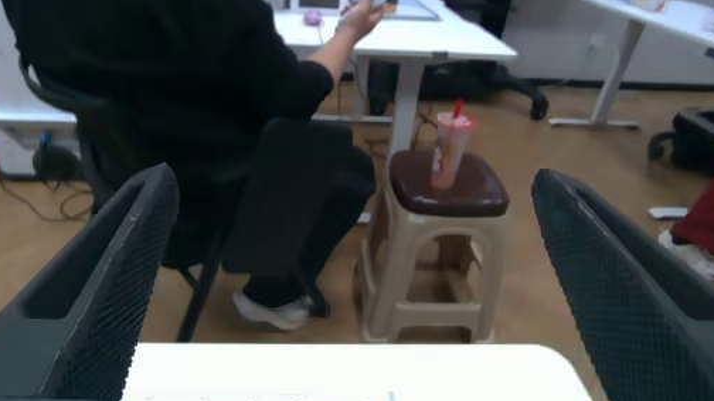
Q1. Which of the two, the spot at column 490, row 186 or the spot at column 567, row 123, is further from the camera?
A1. spot at column 567, row 123

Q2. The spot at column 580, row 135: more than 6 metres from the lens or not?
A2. no

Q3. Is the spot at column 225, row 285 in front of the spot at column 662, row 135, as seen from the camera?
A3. yes

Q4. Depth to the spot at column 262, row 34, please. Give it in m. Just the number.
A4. 0.73

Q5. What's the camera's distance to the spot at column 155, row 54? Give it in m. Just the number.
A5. 0.68

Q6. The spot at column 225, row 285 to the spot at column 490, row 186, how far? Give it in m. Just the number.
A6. 0.87

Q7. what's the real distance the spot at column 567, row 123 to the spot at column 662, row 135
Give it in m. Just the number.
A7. 0.48

